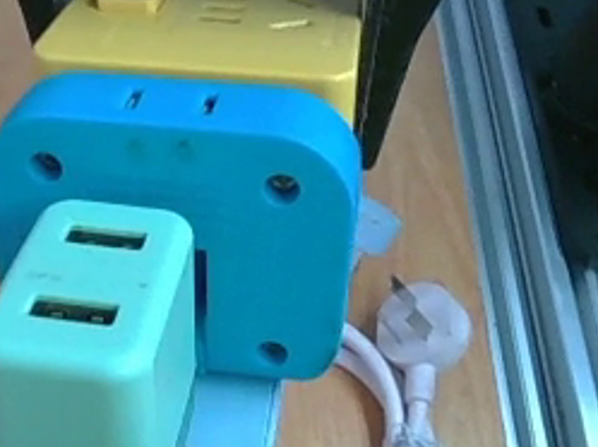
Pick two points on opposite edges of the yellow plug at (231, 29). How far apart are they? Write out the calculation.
True span ≈ 5.9 cm
Endpoints: (69, 5), (361, 49)
Apparent span = √((361 − 69)² + (49 − 5)²) = 295 px
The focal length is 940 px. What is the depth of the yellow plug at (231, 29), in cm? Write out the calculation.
Depth = focal length × true span / apparent span = 940 × 5.9 / 295 = 18.8 cm
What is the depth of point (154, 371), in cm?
13.0
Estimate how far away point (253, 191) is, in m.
0.152
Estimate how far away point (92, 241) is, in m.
0.150
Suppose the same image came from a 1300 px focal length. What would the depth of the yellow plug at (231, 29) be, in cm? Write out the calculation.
Depth = focal length × true span / apparent span = 1300 × 5.9 / 295 = 26.0 cm
